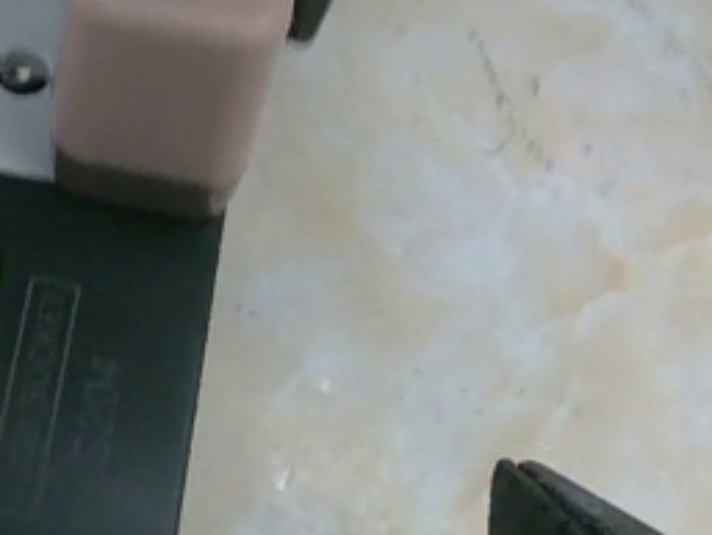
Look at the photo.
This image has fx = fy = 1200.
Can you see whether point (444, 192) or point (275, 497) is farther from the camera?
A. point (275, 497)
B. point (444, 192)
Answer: B
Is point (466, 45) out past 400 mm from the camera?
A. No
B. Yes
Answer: A
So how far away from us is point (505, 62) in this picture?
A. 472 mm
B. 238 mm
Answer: B
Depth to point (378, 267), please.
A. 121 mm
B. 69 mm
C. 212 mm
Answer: C
